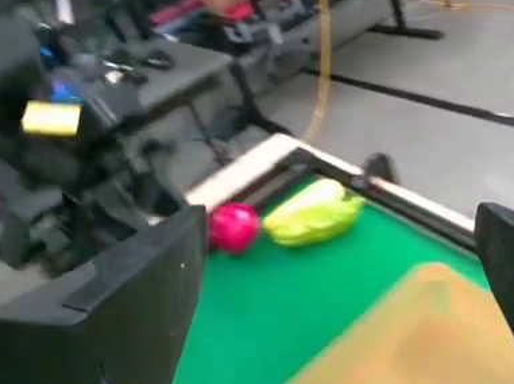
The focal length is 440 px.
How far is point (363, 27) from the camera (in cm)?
378.1
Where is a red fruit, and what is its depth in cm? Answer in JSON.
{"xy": [232, 225], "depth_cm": 61.5}
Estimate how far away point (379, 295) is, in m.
0.506
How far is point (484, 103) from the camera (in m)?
2.299
